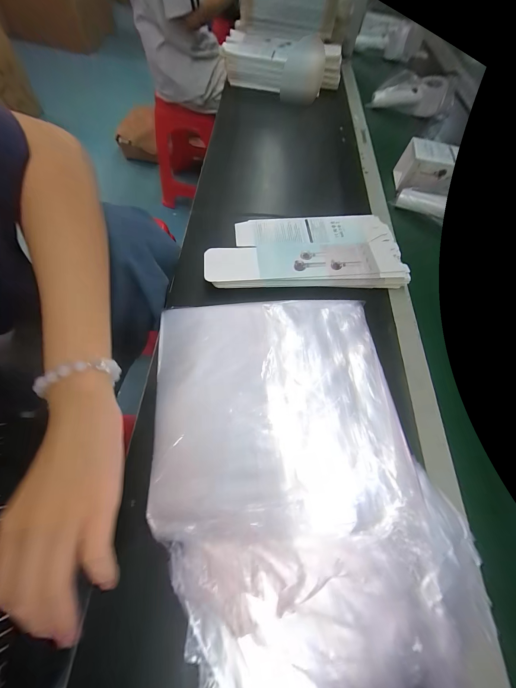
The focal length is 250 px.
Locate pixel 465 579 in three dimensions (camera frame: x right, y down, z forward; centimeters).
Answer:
(17.8, 20.2, 21.6)

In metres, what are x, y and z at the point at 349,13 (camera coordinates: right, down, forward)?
(0.213, -0.775, 0.590)

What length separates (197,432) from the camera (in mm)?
249

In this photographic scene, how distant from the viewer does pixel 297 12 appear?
486 mm

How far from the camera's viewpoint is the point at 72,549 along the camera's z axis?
0.163 m

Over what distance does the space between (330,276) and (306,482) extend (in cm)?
24.5

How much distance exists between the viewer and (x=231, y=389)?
0.855ft

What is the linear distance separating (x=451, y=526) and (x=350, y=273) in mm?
287

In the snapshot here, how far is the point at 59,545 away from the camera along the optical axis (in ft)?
0.532

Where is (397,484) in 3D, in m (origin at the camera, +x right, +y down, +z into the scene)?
(0.125, 0.126, 0.226)

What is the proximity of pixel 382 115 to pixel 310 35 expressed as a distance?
0.228 m

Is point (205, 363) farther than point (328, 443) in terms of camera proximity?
Yes

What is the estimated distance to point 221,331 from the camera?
0.974 feet

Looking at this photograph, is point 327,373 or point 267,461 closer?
point 267,461

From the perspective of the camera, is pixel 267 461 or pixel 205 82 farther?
pixel 205 82

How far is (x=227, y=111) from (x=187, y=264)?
14.39 inches

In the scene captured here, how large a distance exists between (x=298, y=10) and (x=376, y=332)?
645 millimetres

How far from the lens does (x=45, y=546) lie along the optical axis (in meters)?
0.161

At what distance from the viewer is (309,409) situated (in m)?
0.248

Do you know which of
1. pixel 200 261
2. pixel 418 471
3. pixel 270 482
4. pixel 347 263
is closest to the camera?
pixel 270 482

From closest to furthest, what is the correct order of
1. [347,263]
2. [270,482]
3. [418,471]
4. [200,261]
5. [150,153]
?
[270,482] → [418,471] → [347,263] → [200,261] → [150,153]

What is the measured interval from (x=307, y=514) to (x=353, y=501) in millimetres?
42

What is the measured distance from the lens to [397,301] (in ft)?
1.148
